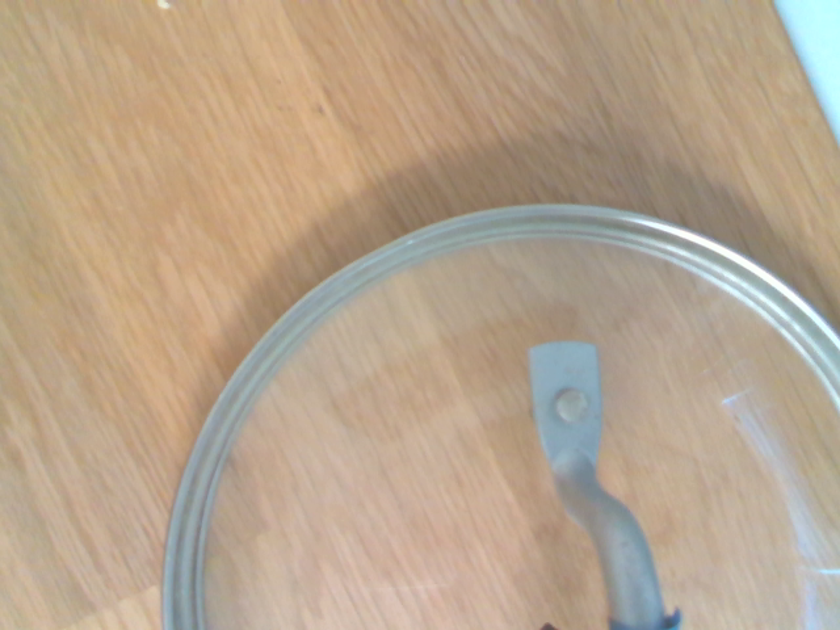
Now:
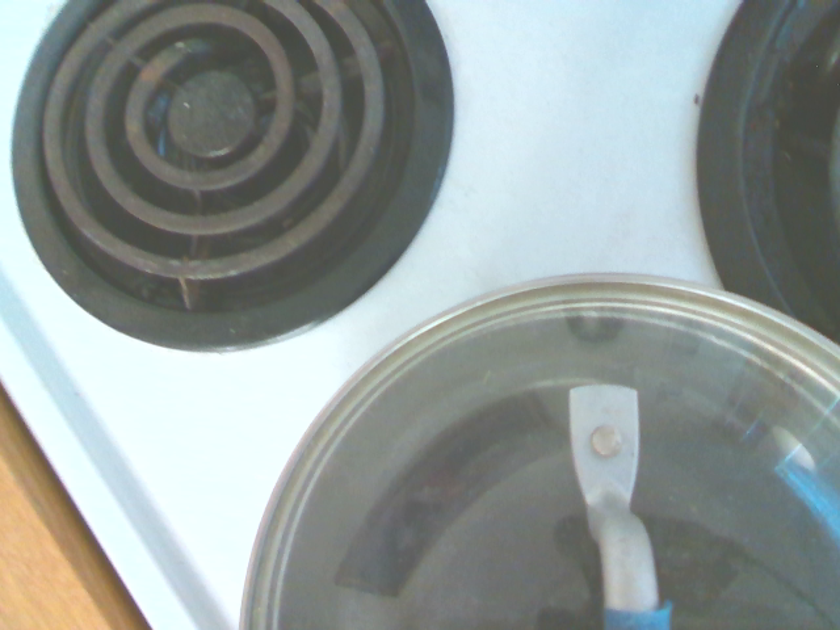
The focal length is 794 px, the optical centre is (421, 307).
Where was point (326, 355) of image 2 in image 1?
out of view
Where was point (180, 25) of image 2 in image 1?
out of view
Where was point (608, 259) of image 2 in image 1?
out of view
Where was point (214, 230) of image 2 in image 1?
out of view
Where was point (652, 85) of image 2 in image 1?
out of view
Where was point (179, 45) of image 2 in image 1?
out of view
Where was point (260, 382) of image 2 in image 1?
out of view
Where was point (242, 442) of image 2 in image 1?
out of view
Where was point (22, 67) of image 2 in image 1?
out of view
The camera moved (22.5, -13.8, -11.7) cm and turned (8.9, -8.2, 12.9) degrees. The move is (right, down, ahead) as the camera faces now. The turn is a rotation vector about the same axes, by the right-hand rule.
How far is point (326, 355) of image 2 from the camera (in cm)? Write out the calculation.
In image 1: out of view, so can't triangulate
Depth ≈ 30.4 cm
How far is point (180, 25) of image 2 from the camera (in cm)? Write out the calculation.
In image 1: out of view, so can't triangulate
Depth ≈ 32.5 cm
